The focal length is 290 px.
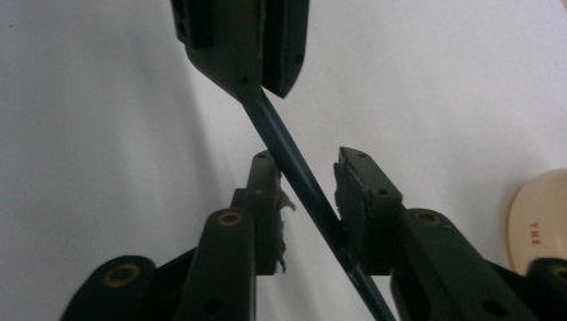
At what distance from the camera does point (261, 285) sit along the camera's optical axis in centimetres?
12.6

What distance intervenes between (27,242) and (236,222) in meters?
0.094

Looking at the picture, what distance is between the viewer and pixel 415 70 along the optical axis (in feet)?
0.634

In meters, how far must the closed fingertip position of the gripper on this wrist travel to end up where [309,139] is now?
0.045

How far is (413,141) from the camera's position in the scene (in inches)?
6.88

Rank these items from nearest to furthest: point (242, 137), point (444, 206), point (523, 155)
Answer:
point (242, 137)
point (444, 206)
point (523, 155)

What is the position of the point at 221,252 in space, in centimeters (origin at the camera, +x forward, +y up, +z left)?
(5.7, -1.8, 1.2)

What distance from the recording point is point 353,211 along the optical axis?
79 mm

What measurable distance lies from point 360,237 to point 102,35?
14.5cm

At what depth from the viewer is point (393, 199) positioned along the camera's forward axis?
0.070 m

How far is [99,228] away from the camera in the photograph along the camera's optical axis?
0.374 ft

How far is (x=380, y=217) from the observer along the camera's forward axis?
7.1 cm

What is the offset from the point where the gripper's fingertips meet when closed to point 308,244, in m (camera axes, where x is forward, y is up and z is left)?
(0.025, -0.033, -0.003)

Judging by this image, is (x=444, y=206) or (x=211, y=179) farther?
(x=444, y=206)

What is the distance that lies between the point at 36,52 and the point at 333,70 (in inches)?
5.70

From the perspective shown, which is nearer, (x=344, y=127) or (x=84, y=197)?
(x=84, y=197)

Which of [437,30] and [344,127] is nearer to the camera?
[344,127]

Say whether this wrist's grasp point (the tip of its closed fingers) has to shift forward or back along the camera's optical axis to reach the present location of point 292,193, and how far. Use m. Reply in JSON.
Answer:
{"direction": "forward", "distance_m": 0.030}

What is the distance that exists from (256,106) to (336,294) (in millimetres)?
101

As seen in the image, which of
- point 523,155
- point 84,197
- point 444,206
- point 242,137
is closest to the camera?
point 84,197

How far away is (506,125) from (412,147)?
0.090m

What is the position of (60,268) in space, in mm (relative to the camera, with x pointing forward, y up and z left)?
(107, -40, 82)

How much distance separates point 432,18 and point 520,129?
0.104 m

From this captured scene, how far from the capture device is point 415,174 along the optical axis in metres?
0.168

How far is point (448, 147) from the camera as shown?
0.597ft

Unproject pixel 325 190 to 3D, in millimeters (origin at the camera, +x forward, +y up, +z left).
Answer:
(148, -15, -22)

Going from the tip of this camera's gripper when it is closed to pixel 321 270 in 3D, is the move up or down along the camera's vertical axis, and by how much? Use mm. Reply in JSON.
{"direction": "down", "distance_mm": 45}
